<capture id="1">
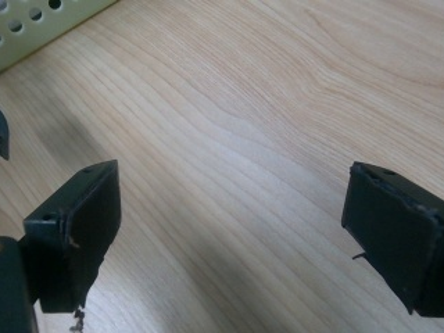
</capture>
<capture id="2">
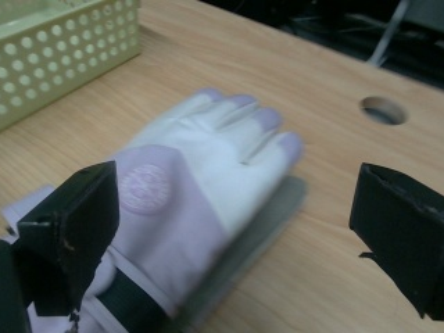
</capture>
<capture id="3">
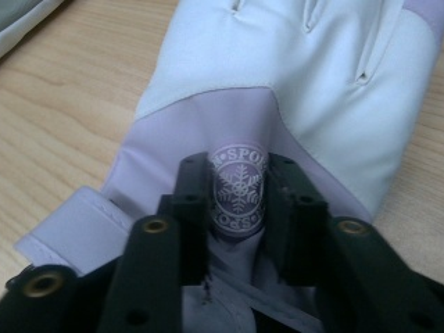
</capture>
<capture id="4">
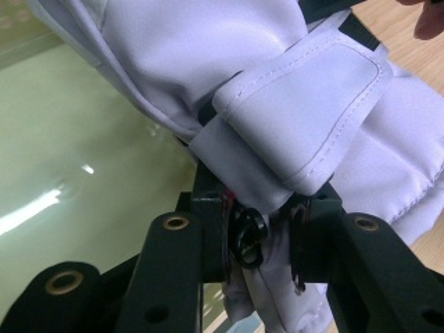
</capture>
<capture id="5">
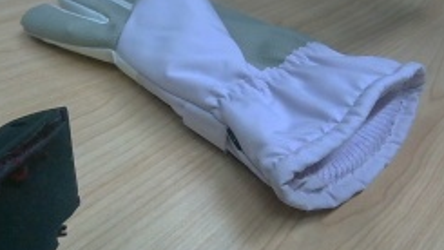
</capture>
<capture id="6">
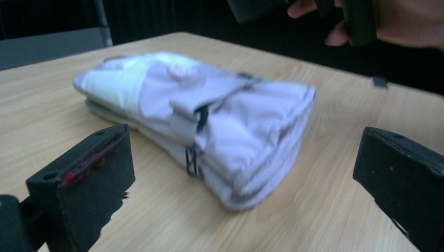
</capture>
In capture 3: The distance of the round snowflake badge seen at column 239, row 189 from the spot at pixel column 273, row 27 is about 2.0 in.
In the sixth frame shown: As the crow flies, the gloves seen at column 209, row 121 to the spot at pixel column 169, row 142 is 2.2 in.
